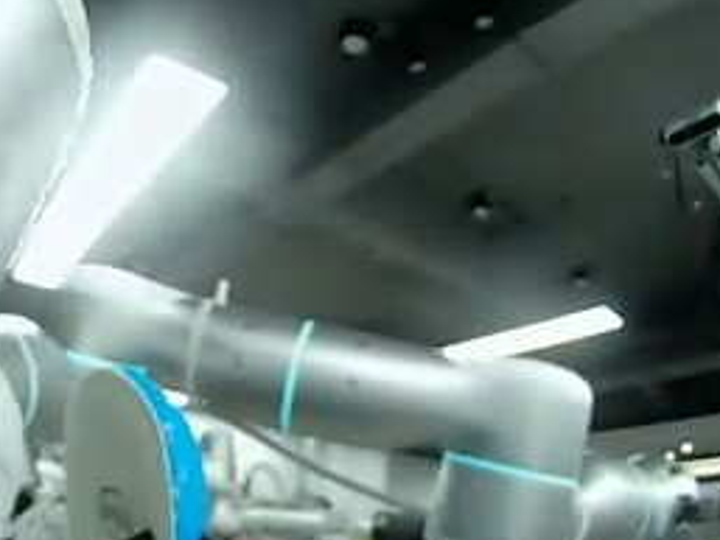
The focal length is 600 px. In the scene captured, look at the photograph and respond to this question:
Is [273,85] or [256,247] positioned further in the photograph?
[256,247]

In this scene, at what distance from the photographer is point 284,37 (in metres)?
2.151

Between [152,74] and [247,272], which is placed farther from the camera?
[247,272]

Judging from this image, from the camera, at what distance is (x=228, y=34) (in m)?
2.122

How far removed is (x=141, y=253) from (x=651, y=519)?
11.197 ft

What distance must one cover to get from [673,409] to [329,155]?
5045 mm

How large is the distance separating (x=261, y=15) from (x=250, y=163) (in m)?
0.897

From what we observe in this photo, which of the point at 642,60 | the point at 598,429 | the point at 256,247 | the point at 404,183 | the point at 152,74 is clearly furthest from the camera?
the point at 598,429

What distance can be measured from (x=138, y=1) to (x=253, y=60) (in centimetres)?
51.0

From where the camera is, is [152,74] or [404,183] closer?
[152,74]

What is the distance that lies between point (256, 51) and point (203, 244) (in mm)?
1424

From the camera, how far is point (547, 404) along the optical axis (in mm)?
479

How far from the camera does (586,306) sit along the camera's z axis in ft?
13.205

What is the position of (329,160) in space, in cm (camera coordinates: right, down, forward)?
(-12.3, -48.2, 261.8)

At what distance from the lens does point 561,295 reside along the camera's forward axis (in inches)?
154.17

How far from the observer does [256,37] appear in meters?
2.146

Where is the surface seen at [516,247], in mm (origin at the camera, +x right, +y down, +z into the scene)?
(929, -141, 3402)

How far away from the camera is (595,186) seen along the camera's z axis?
2.870m

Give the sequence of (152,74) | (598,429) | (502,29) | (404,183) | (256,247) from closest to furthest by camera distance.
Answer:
1. (152,74)
2. (502,29)
3. (404,183)
4. (256,247)
5. (598,429)

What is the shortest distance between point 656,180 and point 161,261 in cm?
296.9

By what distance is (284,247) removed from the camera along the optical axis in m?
3.348

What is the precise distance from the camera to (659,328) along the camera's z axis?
4.417m

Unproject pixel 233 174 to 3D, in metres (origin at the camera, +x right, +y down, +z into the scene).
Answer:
(-0.609, -0.476, 2.875)
